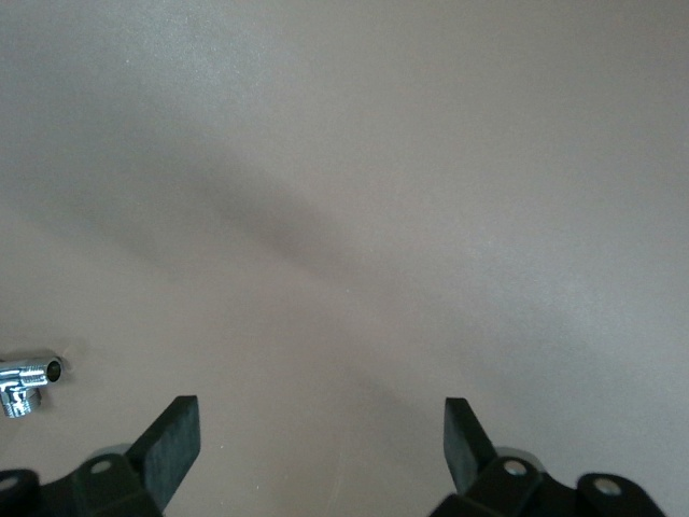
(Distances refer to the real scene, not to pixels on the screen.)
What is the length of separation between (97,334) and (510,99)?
31.4 cm

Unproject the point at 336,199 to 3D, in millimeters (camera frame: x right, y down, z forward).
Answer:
(-7, -41, 268)

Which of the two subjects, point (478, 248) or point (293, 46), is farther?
point (478, 248)

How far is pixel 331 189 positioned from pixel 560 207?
14.8 cm

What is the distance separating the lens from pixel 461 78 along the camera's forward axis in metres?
0.25

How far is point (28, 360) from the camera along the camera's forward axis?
0.933ft

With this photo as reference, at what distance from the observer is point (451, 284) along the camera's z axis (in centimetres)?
27.9

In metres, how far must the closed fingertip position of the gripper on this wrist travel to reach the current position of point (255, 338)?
0.14

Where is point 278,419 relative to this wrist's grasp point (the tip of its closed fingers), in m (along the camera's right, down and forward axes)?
(-0.040, 0.051, 0.136)

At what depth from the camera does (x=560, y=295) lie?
0.920ft

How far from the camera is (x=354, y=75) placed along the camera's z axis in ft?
0.83

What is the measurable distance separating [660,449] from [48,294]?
44.9 centimetres

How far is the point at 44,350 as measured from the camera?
0.953 feet

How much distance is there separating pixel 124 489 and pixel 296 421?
21.7cm

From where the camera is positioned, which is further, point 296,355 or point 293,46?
point 296,355

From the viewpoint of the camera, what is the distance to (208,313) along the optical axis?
284 mm

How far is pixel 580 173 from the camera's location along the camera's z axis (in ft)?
0.86

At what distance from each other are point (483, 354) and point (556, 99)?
17.1 cm

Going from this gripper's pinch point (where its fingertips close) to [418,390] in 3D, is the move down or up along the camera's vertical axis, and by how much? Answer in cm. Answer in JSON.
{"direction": "down", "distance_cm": 2.8}

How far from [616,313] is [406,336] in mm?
144

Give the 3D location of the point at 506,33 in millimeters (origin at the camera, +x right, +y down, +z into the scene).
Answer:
(95, -137, 247)

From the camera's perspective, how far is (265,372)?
29.3cm

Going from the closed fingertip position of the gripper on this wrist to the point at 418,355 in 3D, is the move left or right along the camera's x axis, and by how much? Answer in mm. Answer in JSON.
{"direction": "right", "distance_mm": 59}

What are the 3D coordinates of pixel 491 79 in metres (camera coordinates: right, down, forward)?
(0.087, -0.112, 0.252)
